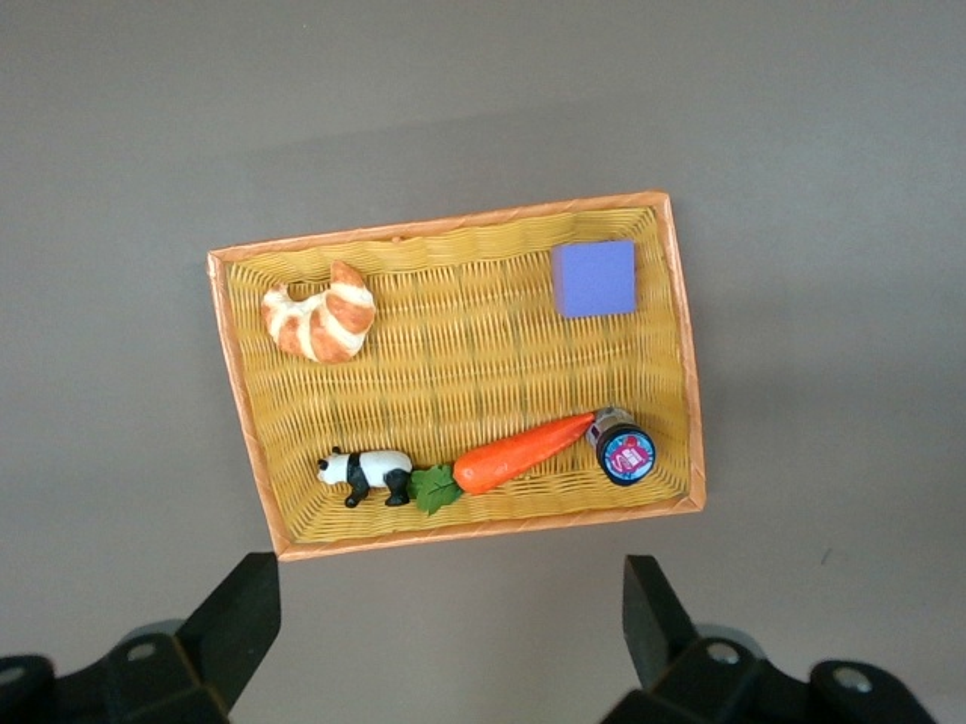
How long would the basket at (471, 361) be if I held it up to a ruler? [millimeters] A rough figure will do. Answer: 395
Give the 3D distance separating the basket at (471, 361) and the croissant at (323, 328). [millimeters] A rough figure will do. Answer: 141
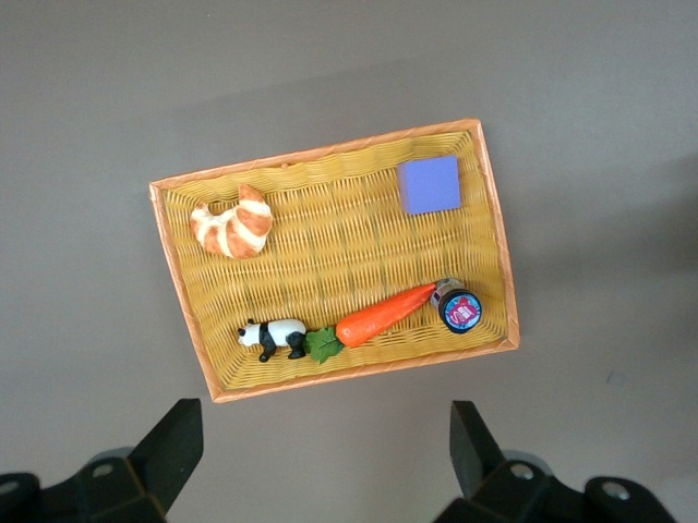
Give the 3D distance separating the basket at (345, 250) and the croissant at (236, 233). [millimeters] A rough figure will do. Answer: 142
